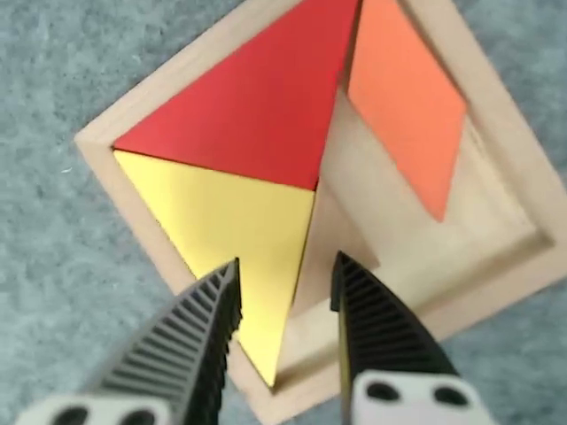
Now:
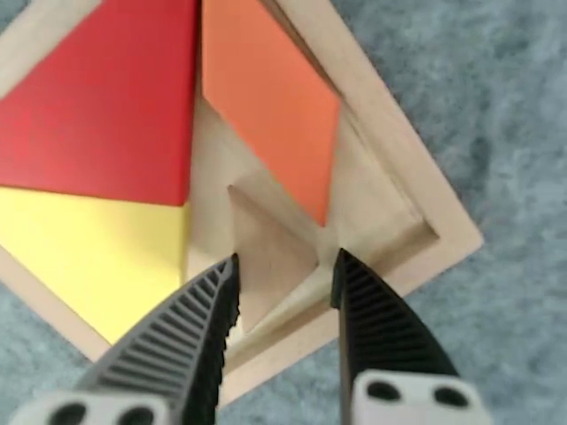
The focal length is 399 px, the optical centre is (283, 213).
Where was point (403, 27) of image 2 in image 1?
[523, 55]
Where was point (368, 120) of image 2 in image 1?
[490, 128]
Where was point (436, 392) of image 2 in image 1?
on the gripper
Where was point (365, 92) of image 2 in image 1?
[489, 103]
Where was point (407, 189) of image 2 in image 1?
[523, 196]
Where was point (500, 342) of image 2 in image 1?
out of view
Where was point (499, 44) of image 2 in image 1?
out of view
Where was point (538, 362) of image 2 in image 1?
out of view
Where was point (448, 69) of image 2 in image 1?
[563, 93]
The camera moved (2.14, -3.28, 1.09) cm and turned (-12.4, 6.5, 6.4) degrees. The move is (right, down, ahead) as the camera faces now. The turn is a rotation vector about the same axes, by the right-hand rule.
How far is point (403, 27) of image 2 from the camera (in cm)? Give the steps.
Match in image 1: (523, 55)
Lens distortion: small
Without the rotation = (523, 55) rotated by (12.4, -6.5, -6.4) degrees = (465, -69)
Disparity in y = -69 - 27 = -96 px
Pixels from centre = -69 - 213 = -282 px
Depth = (focal length * move down - pixels from centre * move ahead) / disparity = (399 * (-3.28) - (-282) * 1.09) / (-96) = (-1308.72 - (-307.38)) / (-96) = -1001.34 / (-96) = 10.4 cm
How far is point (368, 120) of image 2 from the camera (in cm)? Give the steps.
Match in image 1: (490, 128)
Lens distortion: small
Without the rotation = (490, 128) rotated by (12.4, -6.5, -6.4) degrees = (433, 18)
Disparity in y = 18 - 120 = -102 px
Pixels from centre = 18 - 213 = -195 px
Depth = (focal length * move down - pixels from centre * move ahead) / disparity = (399 * (-3.28) - (-195) * 1.09) / (-102) = (-1308.72 - (-212.55)) / (-102) = -1096.17 / (-102) = 10.7 cm
